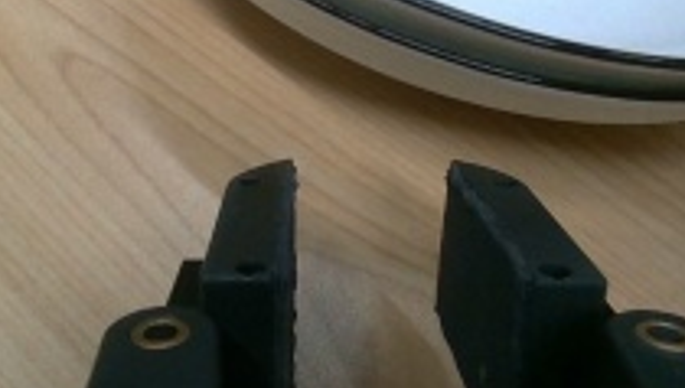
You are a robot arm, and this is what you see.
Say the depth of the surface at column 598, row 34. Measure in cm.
Maybe 14.4 centimetres.
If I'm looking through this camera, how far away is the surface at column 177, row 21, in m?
About 0.142 metres.
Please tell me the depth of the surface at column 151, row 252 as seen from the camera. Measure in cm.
Around 11.5 centimetres.
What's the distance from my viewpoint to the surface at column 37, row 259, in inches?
Somewhere near 4.4 inches.
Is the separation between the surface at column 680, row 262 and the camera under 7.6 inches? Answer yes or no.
yes
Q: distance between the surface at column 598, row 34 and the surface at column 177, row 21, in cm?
roughly 8.4 centimetres
